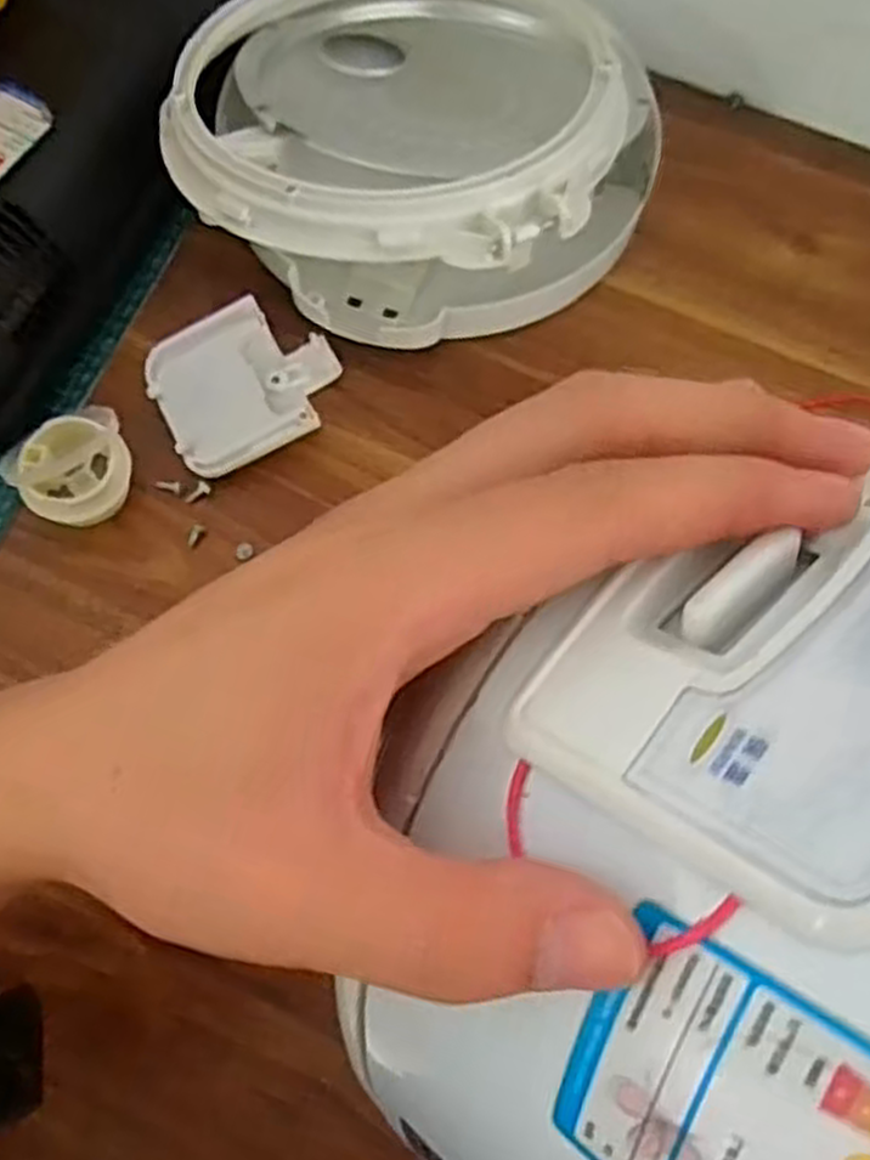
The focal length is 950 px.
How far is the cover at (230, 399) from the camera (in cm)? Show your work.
Endpoints: (166, 425), (326, 339)
True span ≈ 8.2 cm
Span in pixels = sqrt((326 - 166)^2 + (425 - 339)^2) = 182 px
Distance = focal length * true span / span in pixels = 950 * 8.2 / 182 = 42.8 cm
